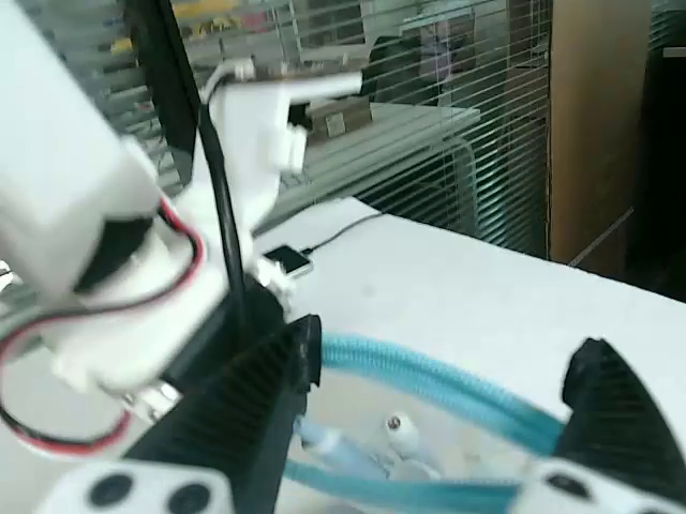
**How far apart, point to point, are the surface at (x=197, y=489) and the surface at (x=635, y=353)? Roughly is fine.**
~40 cm.

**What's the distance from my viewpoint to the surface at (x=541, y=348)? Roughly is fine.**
~41 cm.

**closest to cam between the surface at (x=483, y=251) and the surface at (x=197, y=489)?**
The surface at (x=197, y=489).

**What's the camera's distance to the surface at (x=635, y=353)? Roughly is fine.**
~38 cm.

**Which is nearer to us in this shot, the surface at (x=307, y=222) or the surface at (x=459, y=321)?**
The surface at (x=459, y=321).

